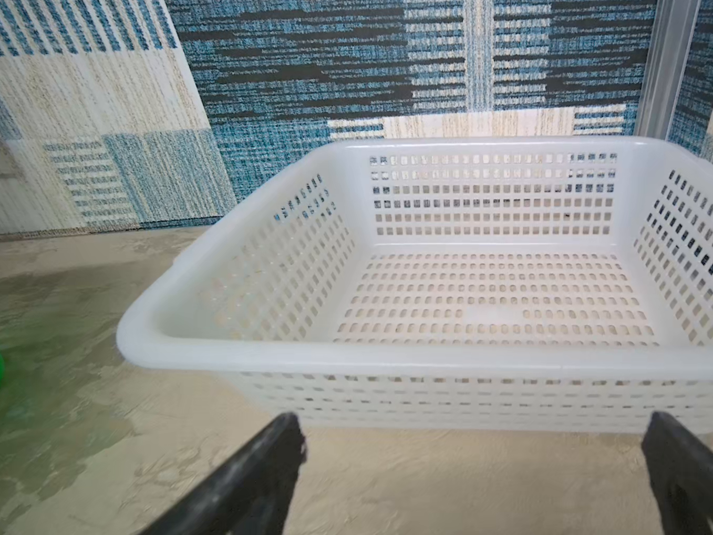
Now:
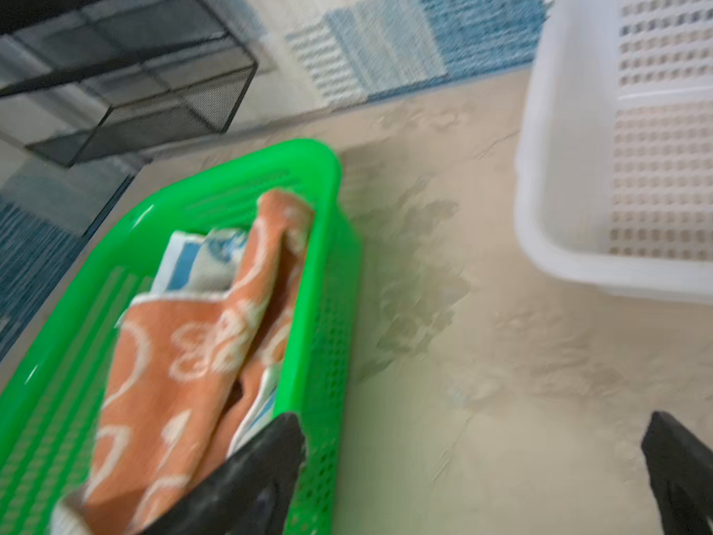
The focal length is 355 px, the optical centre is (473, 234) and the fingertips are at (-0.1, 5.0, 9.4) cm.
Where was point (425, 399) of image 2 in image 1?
out of view
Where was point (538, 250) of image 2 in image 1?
[134, 338]
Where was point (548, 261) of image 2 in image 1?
[137, 348]
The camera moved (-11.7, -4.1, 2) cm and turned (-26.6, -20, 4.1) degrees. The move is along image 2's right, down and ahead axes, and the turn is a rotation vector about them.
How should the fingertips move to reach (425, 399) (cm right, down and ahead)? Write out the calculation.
Match in image 1: out of view, so can't triangulate
Depth: about 26.5 cm
Right of the camera: about -3.6 cm
Down from the camera: about 11.5 cm
From the fingertips = (right, down, depth) - fingertips = (-3.6, 11.5, 26.5) - (-0.1, 5.0, 9.4) = (-3.5, 6.5, 17.1) cm
Would the fingertips close on that exact spot? no
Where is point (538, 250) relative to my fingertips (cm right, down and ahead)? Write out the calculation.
Match in image 1: (134, 338)
Lens distortion: small
Without the rotation = (134, 338) rotated by (26.6, 20, -4.1) degrees = (325, 179)
Disparity in x = 325 - 538 = -213 px
Pixels from centre = 325 - 473 = -148 px
Depth = (focal length * move right - pixels from centre * move ahead) / disparity = (355 * (-11.7) - (-148) * 2) / (-213) = (-4153.5 - (-296)) / (-213) = -3857.5 / (-213) = 18.1 cm
Right of the camera = (x - centre x) * depth / focal length = (538 - 473) * 18.1 / 355 = 3.3 cm
Down from the camera = (y - centre y) * depth / focal length = (250 - 234) * 18.1 / 355 = 0.8 cm
From the fingertips = (right, down, depth) - fingertips = (3.3, 0.8, 18.1) - (-0.1, 5.0, 9.4) = (3.4, -4.2, 8.7) cm
Would the fingertips close on that exact spot? no
